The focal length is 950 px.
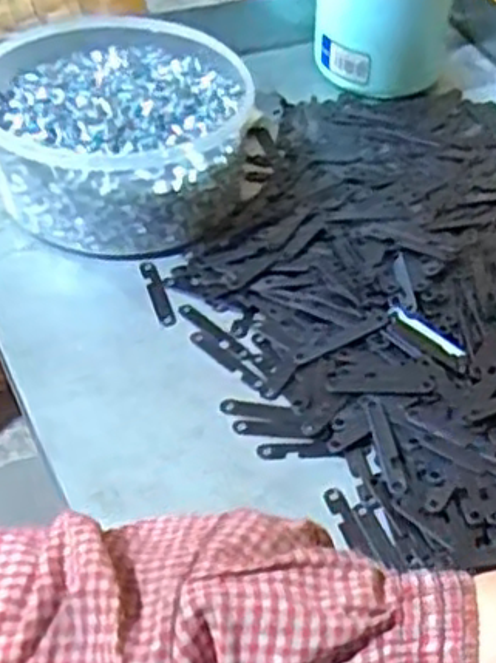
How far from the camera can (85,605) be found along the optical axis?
295 millimetres

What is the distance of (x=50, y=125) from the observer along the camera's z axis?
21.38 inches

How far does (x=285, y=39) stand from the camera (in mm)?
702

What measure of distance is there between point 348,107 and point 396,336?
0.25m

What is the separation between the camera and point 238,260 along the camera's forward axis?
533 millimetres

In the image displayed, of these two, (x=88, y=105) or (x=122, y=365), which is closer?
(x=122, y=365)

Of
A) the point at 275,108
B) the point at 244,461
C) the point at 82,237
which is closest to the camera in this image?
the point at 244,461

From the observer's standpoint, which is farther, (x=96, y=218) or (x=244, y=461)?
(x=96, y=218)

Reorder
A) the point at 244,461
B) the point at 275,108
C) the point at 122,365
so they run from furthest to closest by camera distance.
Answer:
the point at 275,108 → the point at 122,365 → the point at 244,461

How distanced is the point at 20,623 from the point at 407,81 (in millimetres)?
487

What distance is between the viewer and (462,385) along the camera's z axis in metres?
0.45

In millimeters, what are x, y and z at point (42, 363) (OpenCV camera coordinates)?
(-100, 17, 486)

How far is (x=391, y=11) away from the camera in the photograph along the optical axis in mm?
628

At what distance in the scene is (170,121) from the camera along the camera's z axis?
1.801 ft

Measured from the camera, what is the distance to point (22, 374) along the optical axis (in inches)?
18.93

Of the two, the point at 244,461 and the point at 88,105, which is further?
the point at 88,105

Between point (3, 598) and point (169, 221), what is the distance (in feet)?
0.91

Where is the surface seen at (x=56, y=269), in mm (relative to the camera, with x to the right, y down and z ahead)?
(-102, -32, 535)

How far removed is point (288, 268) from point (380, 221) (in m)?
0.06

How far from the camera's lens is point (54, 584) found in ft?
1.00

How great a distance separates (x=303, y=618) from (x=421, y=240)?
29.1cm

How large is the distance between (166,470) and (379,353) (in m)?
0.12

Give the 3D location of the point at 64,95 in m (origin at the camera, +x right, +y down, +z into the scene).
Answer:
(-0.101, -0.132, 0.565)
